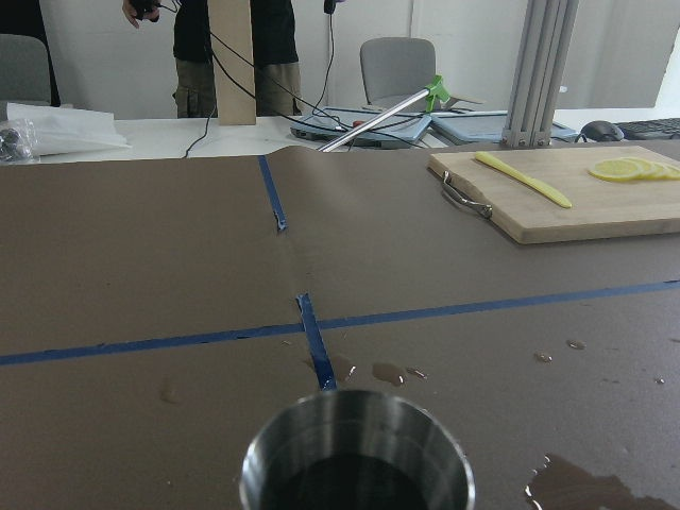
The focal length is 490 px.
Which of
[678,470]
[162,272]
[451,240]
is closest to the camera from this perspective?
[678,470]

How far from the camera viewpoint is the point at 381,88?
2.170 metres

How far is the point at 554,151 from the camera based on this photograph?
2.223ft

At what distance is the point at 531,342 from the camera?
1.093 ft

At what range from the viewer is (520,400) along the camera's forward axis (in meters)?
0.286

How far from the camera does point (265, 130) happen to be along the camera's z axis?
121.0 centimetres

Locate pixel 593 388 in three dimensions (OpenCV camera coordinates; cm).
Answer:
(15.1, 7.8, 29.5)

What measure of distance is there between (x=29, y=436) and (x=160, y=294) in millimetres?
137

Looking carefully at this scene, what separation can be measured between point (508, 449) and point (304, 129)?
0.975 metres

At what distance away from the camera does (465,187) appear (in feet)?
1.845

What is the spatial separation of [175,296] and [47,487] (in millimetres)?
161

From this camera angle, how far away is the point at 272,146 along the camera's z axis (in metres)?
1.094

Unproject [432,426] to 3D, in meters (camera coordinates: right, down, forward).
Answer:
(0.035, 0.064, 0.187)

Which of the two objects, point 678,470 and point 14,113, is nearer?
point 678,470

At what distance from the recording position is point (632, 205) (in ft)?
1.671

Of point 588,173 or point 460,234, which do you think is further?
point 588,173

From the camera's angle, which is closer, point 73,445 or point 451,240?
point 73,445

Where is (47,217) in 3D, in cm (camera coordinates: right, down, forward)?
(-28.9, -4.0, 48.6)

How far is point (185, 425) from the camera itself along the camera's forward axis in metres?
0.263

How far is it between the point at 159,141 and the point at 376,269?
85.7 cm

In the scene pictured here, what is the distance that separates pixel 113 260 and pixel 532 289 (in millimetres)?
344

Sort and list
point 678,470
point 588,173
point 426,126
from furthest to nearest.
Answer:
1. point 426,126
2. point 588,173
3. point 678,470

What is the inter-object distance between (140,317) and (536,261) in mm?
325
